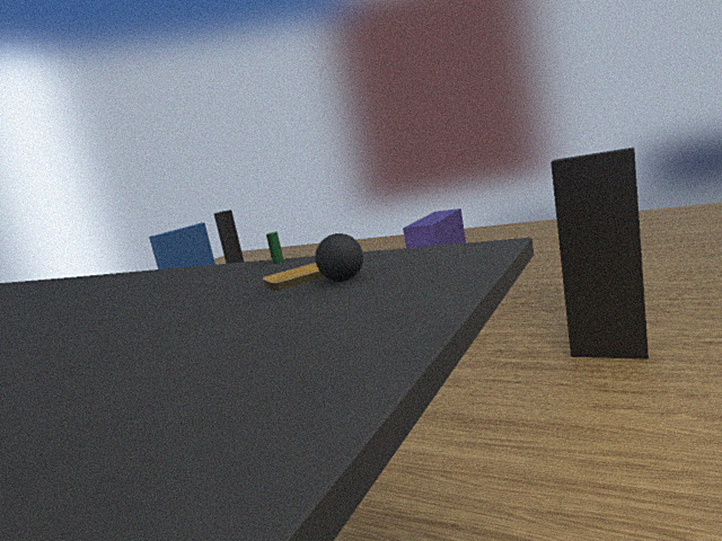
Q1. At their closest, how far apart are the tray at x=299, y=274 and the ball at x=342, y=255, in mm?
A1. 23 mm

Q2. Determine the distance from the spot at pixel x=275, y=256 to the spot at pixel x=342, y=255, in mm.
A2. 307 mm

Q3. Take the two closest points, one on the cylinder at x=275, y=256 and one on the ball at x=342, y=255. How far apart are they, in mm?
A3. 240 mm

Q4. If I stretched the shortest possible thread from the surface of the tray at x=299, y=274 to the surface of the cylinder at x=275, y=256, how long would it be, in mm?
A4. 152 mm

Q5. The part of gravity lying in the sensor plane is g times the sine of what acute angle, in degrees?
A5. 78°

